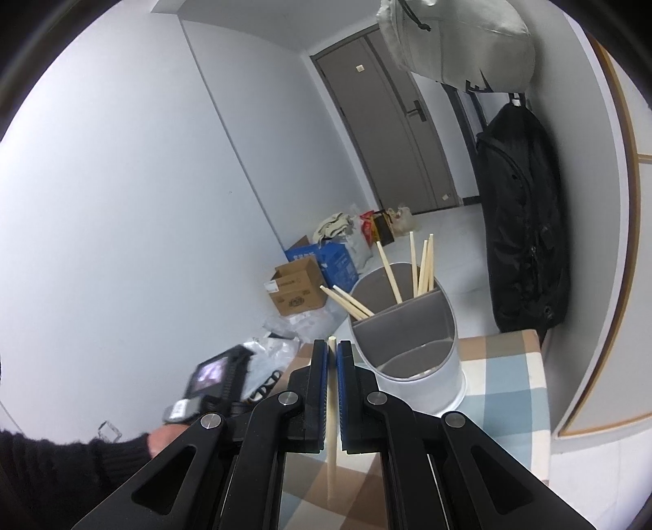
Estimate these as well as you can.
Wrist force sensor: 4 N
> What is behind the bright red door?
The door is grey, and it's closed.
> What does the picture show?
A black gripper holds a wooden stick over a checkered cloth, near a round container of similar sticks, with bags, boxes and a grey door in the background.
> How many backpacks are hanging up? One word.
One
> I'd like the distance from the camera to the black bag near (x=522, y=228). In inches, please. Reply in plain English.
Its depth is about 11.7 inches.
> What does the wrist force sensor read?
The wrist force sensor reads 4 N.
